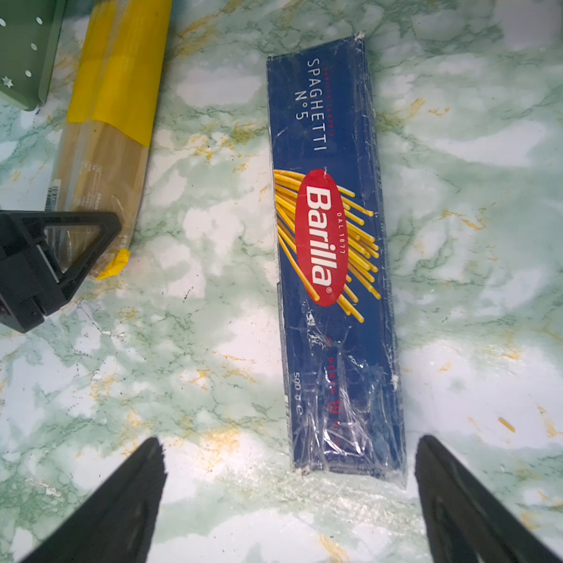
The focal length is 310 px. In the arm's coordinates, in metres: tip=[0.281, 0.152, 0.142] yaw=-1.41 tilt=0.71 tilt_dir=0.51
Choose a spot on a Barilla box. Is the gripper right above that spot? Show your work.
Barilla box: at (343, 385)
Going straight down, the gripper lands at: (329, 397)
Offset right in the picture ≈ 0.007 m
Offset up in the picture ≈ 0.006 m
Picture right, in the arm's axes = (cos(yaw), sin(yaw)) = (cos(-1.41), sin(-1.41)) = (0.160, -0.987)
Picture up, in the arm's axes = (-sin(yaw), cos(yaw)) = (0.987, 0.160)
Move = offset right · picture right + offset up · picture up = 0.007 · (0.160, -0.987) + 0.006 · (0.987, 0.160) = (0.007, -0.006) m
Target = tip + move = (0.281, 0.152) + (0.007, -0.006) = (0.288, 0.146) m
Distance to move = √(0.007² + (-0.006)²) = 0.009 m
Lined up (within 0.02 m)? 0.009 < 0.02, so yes
